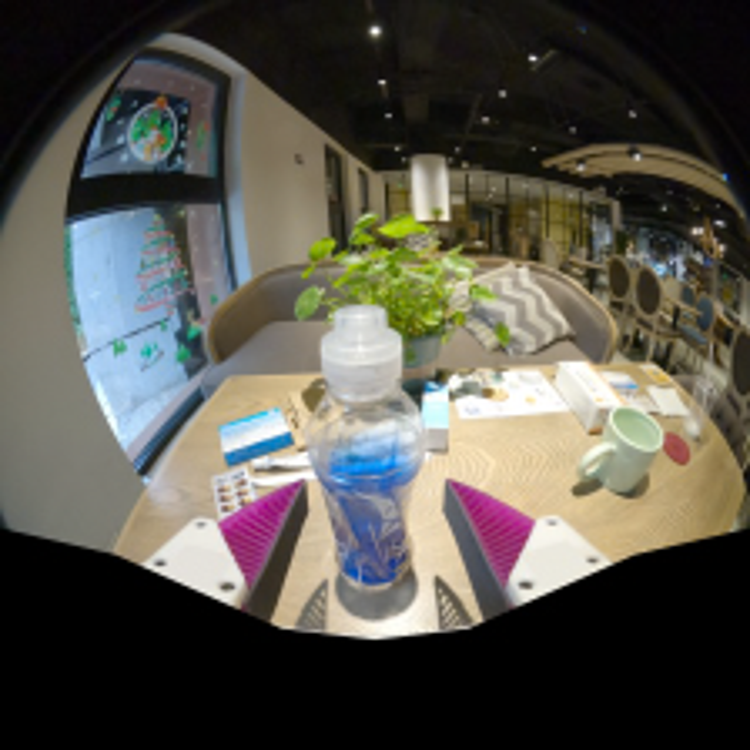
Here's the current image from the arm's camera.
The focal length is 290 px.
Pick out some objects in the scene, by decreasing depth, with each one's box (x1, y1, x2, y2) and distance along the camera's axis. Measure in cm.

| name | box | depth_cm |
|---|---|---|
| white pendant lamp | [412, 154, 452, 221] | 426.0 |
| chair | [542, 238, 562, 271] | 320.9 |
| beige sofa | [201, 258, 616, 395] | 138.1 |
| gray zigzag cushion | [472, 268, 573, 355] | 113.5 |
| white paper sheet | [455, 372, 569, 419] | 49.0 |
| blue and white box | [422, 382, 449, 452] | 42.5 |
| white box | [556, 362, 623, 435] | 40.5 |
| blue and white box | [218, 408, 295, 465] | 38.4 |
| clear plastic bottle | [305, 305, 425, 589] | 14.3 |

